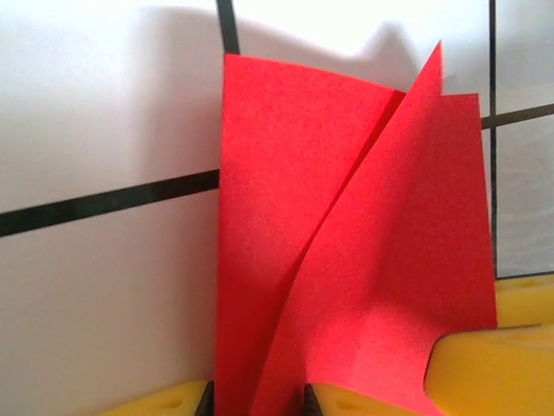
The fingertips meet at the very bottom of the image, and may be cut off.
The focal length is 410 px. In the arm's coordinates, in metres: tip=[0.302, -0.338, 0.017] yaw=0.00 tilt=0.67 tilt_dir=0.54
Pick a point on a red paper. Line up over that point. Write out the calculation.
Red paper: pixel (360, 260)
Spot straight below the gripper: (260, 400)
Gap right in the picture ≈ 0.030 m
Gap up in the picture ≈ 0.030 m
Picture right, in the arm's axes = (cos(yaw), sin(yaw)) = (cos(0.00), sin(0.00)) = (1.000, 0.000)
Picture up, in the arm's axes = (-sin(yaw), cos(yaw)) = (0.000, 1.000)
Move = gap right × picture right + gap up × picture up = 0.030 × (1.000, 0.000) + 0.030 × (0.000, 1.000) = (0.030, 0.030) m
Goal = tip + move = (0.302, -0.338) + (0.030, 0.030) = (0.332, -0.308) m
Length of the move = √(0.030² + 0.030²) = 0.042 m
Lined up already (within 0.02 m)? 0.042 ≥ 0.02, so no
